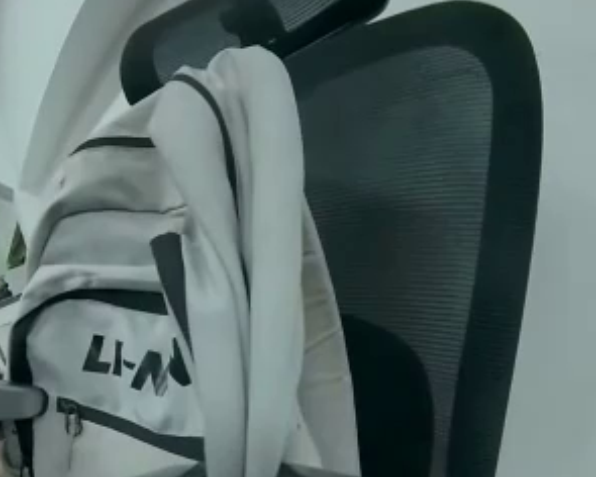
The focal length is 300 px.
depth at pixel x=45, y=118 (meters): 0.88
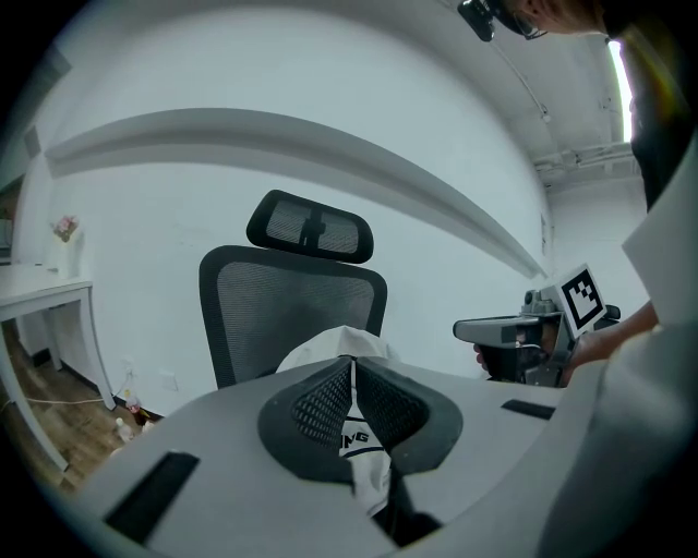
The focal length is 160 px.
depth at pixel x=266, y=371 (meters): 0.31
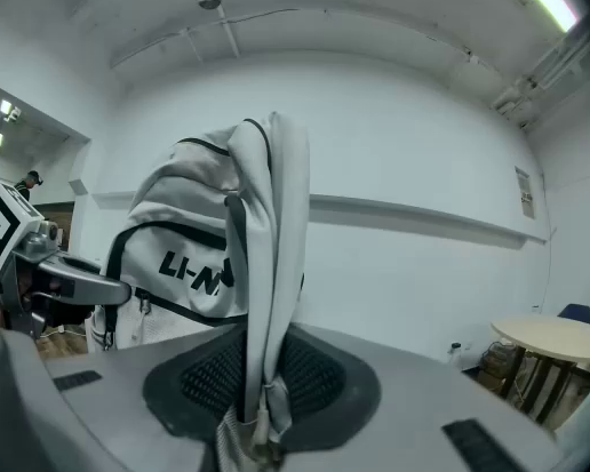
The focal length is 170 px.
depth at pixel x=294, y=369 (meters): 0.08
